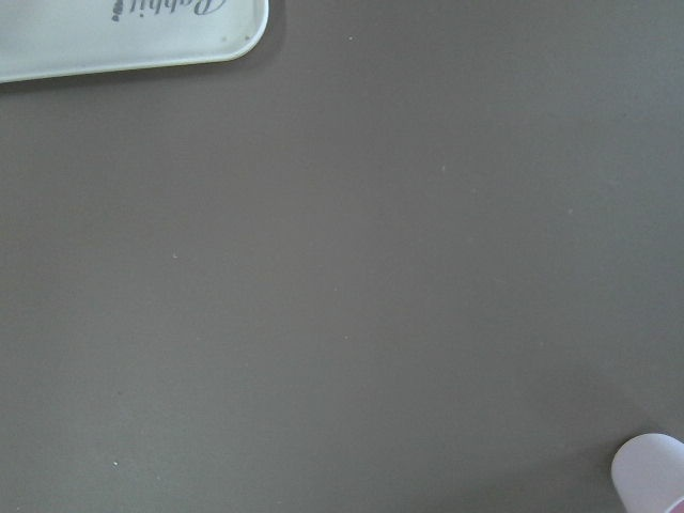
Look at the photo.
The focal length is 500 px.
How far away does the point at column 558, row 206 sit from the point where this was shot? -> 355 mm.
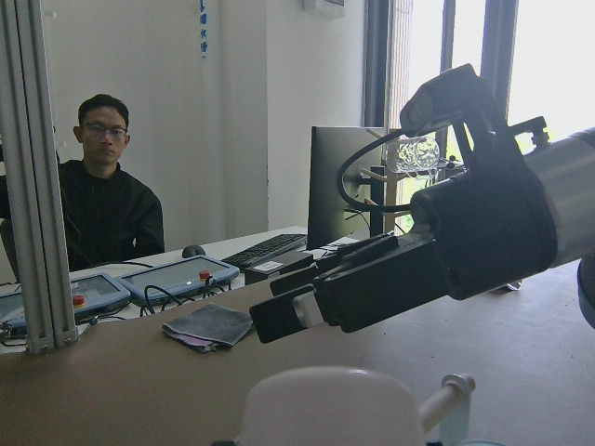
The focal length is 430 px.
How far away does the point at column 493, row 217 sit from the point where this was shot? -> 256 mm.
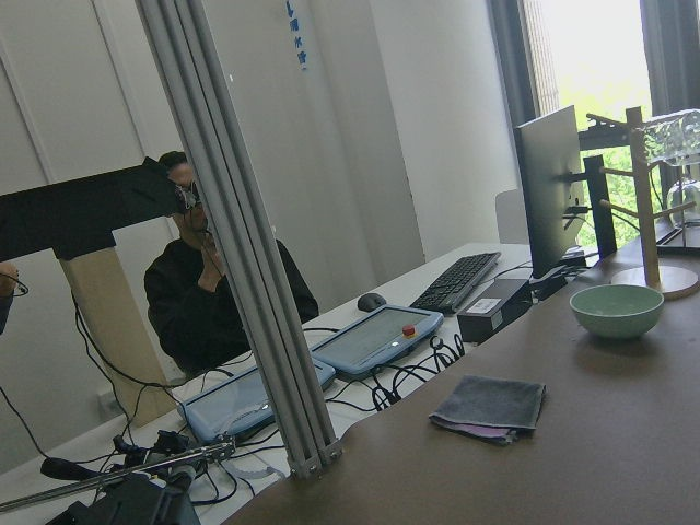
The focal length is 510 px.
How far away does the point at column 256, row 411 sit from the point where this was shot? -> 856 mm.
